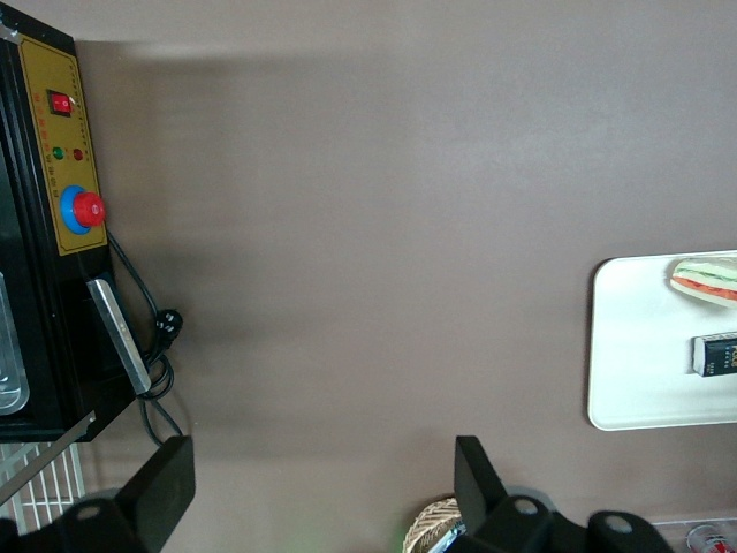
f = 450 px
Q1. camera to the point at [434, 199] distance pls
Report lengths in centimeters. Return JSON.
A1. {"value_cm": 57.3}

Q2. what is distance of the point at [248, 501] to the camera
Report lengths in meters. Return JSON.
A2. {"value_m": 0.672}

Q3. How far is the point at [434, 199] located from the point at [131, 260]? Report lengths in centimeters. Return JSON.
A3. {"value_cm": 40.4}

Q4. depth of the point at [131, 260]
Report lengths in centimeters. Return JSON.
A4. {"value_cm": 58.4}

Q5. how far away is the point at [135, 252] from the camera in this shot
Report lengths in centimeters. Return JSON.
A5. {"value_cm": 58.2}

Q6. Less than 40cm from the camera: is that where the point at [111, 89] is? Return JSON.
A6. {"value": false}

